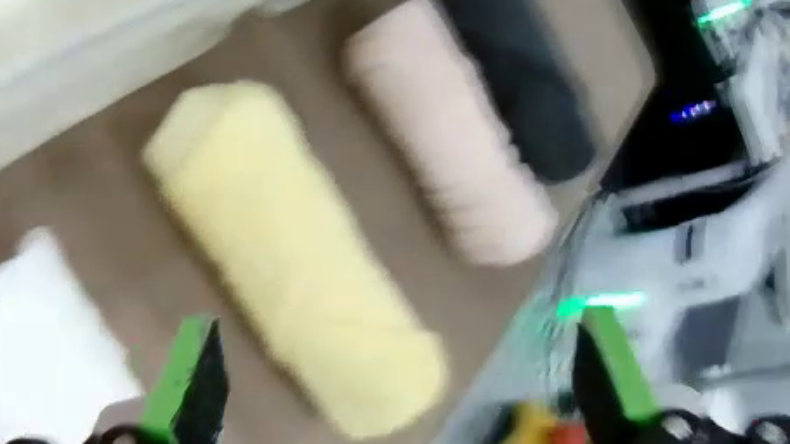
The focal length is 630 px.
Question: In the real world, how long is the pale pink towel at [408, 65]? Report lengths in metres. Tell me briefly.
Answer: Maybe 0.209 m.

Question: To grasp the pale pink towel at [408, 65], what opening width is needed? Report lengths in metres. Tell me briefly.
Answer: About 0.073 m across.

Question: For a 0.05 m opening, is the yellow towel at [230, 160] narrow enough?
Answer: no

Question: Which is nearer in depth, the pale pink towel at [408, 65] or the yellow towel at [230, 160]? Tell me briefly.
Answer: Should be the yellow towel.

